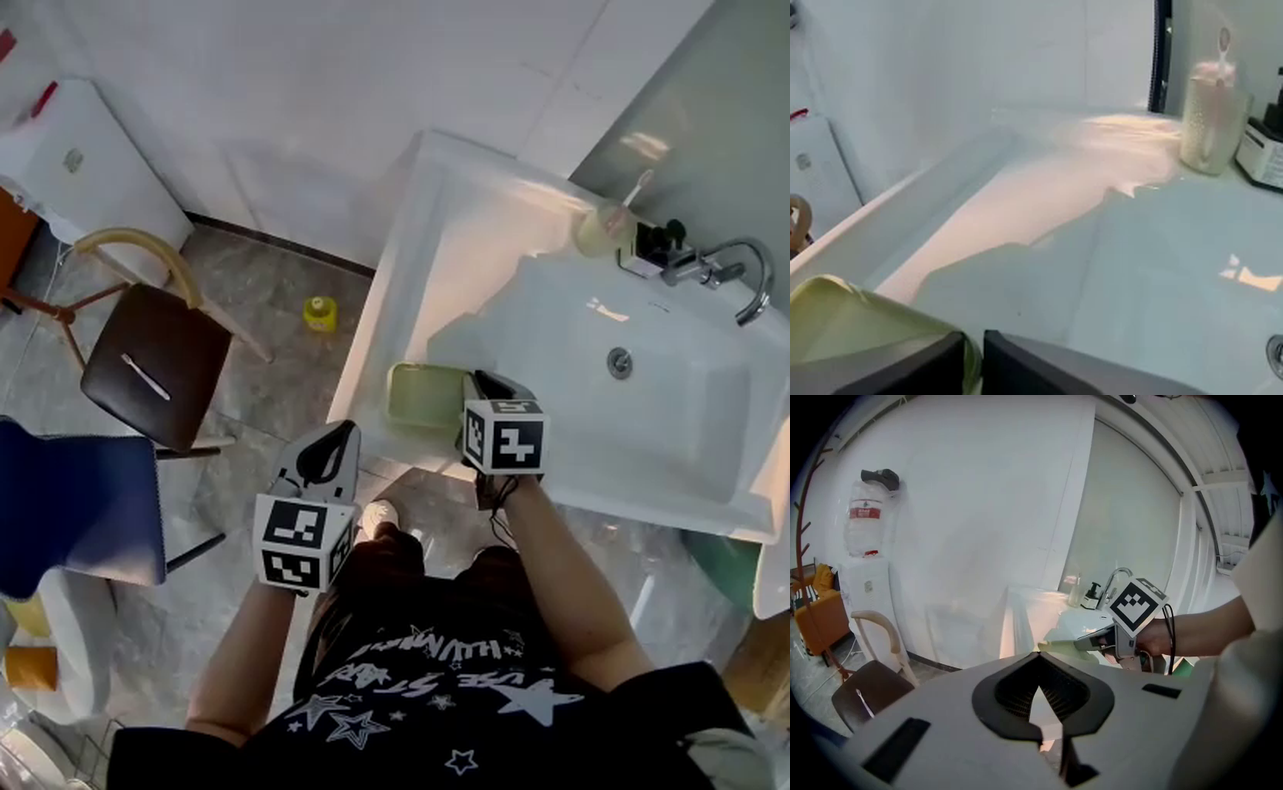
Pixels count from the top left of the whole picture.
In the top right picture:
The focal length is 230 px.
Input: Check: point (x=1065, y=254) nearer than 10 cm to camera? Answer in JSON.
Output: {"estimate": false}
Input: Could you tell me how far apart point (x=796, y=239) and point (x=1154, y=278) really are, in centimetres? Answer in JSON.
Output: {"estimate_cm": 62.1}
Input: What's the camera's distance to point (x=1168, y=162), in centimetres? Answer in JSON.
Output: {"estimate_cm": 30.9}
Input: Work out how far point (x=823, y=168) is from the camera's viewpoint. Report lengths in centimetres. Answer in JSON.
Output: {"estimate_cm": 72.4}
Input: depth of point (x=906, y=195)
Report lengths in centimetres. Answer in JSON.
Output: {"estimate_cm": 22.2}
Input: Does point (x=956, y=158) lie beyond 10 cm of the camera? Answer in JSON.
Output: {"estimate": true}
